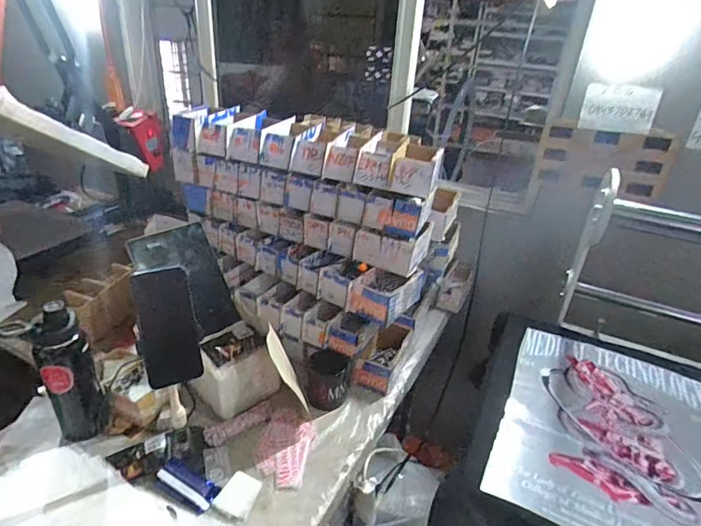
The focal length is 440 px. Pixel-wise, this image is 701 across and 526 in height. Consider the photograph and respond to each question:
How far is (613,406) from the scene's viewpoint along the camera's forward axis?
0.83 metres

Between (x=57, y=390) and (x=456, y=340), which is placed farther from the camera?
(x=456, y=340)

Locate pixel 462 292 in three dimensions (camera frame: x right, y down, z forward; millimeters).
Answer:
(340, 89, 1334)

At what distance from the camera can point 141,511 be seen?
0.73 m

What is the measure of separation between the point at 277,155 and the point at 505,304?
1003 mm

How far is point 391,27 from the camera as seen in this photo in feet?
4.26

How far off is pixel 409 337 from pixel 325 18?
1.56 metres

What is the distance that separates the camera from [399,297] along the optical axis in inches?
37.31

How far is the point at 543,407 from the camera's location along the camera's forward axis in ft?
2.66

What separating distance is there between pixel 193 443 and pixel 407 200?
2.115ft

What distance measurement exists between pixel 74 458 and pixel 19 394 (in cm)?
62.3

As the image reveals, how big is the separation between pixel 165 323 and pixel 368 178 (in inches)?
20.49

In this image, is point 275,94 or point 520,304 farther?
point 275,94

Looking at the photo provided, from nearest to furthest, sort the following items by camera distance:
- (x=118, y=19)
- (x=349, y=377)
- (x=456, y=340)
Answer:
1. (x=349, y=377)
2. (x=456, y=340)
3. (x=118, y=19)

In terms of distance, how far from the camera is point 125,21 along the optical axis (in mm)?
1688

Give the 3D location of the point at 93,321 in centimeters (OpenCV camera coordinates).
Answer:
(-65.7, 15.0, 112.4)

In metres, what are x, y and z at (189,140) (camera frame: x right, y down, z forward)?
(-0.395, -0.300, 1.081)

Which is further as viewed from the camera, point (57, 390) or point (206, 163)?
point (206, 163)

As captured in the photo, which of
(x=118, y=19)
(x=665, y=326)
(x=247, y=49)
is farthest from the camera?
(x=247, y=49)

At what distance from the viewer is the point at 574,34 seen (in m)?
1.07

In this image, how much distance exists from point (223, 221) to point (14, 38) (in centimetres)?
169.0

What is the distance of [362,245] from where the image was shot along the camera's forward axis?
1.01 m

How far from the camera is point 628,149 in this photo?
3.583ft
